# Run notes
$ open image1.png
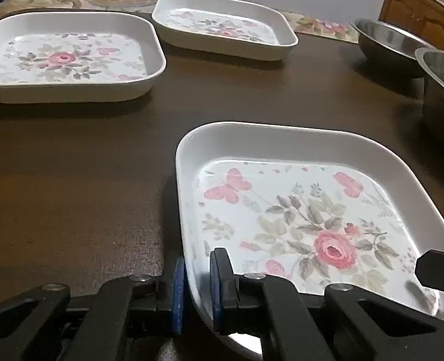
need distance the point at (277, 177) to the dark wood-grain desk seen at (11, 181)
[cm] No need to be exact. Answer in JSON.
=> {"value_cm": 15}
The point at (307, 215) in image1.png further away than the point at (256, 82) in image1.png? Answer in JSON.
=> {"value": false}
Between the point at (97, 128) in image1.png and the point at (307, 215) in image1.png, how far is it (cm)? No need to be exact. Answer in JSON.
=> {"value_cm": 14}
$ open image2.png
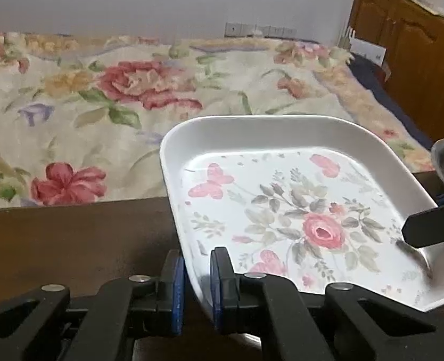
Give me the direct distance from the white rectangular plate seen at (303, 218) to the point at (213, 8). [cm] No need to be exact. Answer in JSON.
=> {"value_cm": 198}
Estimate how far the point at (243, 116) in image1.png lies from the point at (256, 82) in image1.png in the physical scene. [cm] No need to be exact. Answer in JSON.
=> {"value_cm": 6}
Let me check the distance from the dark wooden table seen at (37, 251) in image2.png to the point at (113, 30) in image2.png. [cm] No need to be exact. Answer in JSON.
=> {"value_cm": 189}
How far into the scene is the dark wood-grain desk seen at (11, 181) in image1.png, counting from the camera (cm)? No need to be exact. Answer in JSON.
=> {"value_cm": 19}
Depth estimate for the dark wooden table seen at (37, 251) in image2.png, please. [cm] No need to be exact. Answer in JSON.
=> {"value_cm": 23}
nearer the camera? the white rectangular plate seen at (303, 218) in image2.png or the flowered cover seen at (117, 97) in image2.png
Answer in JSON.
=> {"value": "white rectangular plate"}
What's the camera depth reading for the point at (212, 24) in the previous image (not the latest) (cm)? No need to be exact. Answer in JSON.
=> {"value_cm": 42}
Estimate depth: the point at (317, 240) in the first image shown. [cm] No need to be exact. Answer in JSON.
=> {"value_cm": 20}
